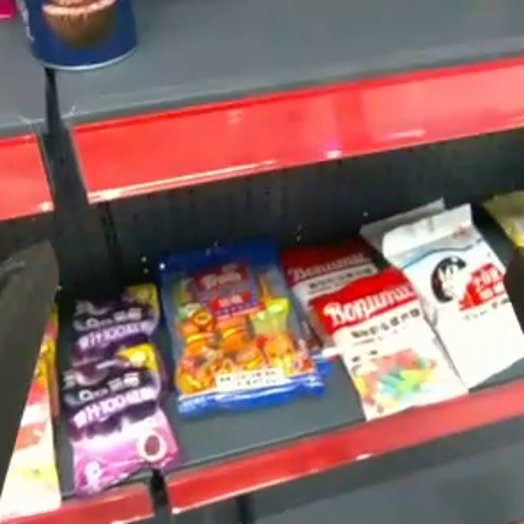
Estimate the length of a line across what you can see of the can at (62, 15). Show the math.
True size ≈ 6.1 cm
Edges: (23, 15), (133, 15)
Size in pixels = 133 - 23 = 110 px
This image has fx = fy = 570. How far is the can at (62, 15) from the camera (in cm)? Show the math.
Depth = focal length × true size / size in pixels = 570 × 6.1 / 110 = 31.6 cm
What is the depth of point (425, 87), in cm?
31.9
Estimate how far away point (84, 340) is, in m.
0.69
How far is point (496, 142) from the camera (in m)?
0.80
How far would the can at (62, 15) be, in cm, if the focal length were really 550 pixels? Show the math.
Depth = focal length × true size / size in pixels = 550 × 6.1 / 110 = 30.5 cm
